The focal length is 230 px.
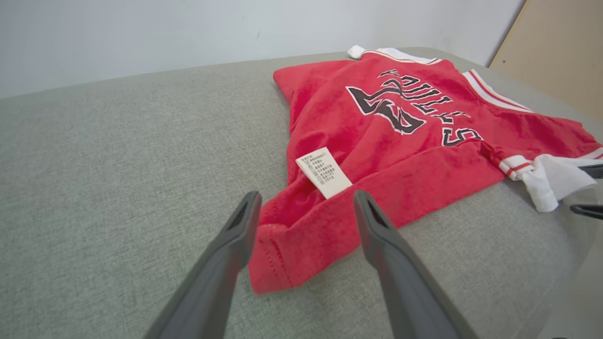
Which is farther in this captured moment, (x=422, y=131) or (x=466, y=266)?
(x=422, y=131)

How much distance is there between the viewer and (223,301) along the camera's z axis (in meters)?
0.067

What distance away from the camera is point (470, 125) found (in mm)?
259

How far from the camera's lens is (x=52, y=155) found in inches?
6.84

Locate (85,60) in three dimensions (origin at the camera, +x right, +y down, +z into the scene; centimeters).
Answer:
(-39.8, -22.1, 40.4)

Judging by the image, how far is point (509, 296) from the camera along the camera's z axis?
14.6 cm

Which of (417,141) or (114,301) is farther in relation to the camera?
(417,141)

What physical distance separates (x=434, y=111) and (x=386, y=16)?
592mm

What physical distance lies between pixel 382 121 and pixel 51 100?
354 mm

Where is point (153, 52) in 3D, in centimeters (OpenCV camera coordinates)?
(-29.5, -25.8, 45.1)

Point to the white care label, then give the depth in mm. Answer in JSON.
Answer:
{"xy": [324, 172], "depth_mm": 142}

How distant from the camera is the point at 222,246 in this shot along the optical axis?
7.5 cm

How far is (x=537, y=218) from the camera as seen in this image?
0.191 m

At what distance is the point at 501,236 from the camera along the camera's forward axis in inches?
6.89

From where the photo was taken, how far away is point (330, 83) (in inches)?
9.05

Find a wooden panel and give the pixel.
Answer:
(556, 52)

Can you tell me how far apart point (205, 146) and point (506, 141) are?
0.321 metres

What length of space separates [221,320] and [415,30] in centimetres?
98.9

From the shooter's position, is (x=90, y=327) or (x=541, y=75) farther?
(x=541, y=75)
